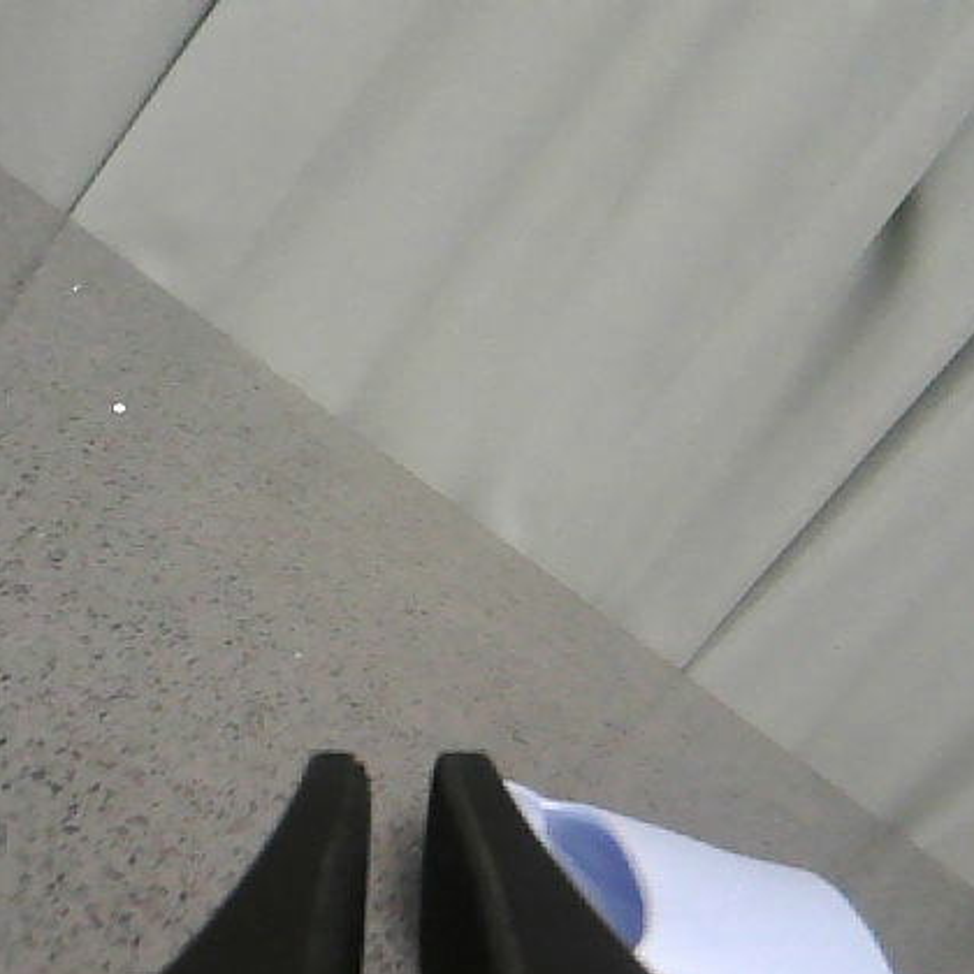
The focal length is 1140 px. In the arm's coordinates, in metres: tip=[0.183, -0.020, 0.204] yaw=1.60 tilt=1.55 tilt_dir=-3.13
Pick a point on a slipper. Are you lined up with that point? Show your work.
Slipper: pixel (754, 928)
Where the gripper would land, going straight down: below the image
Gap right in the image ≈ 0.158 m
Gap up in the image ≈ 0.139 m
Image right, in the arm's axes = (cos(yaw), sin(yaw)) = (cos(1.60), sin(1.60)) = (-0.029, 1.000)
Image up, in the arm's axes = (-sin(yaw), cos(yaw)) = (-1.000, -0.029)
Move = gap right × image right + gap up × image up = 0.158 × (-0.029, 1.000) + 0.139 × (-1.000, -0.029) = (-0.144, 0.154) m
Target = tip + move = (0.183, -0.020) + (-0.144, 0.154) = (0.039, 0.134) m
Distance to move = √((-0.144)² + 0.154²) = 0.211 m
Lined up (within 0.02 m)? 0.211 ≥ 0.02, so no
